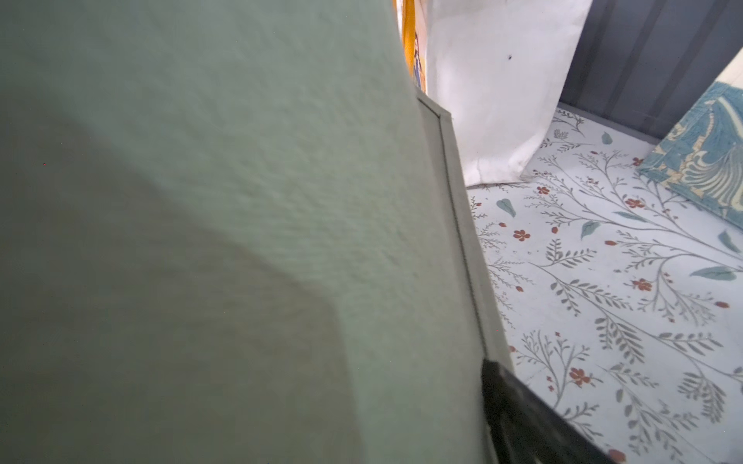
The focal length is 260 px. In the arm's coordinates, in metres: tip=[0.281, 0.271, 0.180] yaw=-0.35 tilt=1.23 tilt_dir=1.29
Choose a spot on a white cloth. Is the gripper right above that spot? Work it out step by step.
White cloth: pixel (501, 45)
Going straight down, the gripper lands at: (398, 441)
Gap right in the image ≈ 0.139 m
Gap up in the image ≈ 0.272 m
Image right, in the arm's axes = (cos(yaw), sin(yaw)) = (cos(-0.35), sin(-0.35)) = (0.939, -0.343)
Image up, in the arm's axes = (-sin(yaw), cos(yaw)) = (0.343, 0.939)
Move = gap right × image right + gap up × image up = 0.139 × (0.939, -0.343) + 0.272 × (0.343, 0.939) = (0.224, 0.208) m
New position = tip + move = (0.281, 0.271) + (0.224, 0.208) = (0.505, 0.479) m
Distance to move = √(0.224² + 0.208²) = 0.306 m
Lined up (within 0.02 m)? 0.306 ≥ 0.02, so no
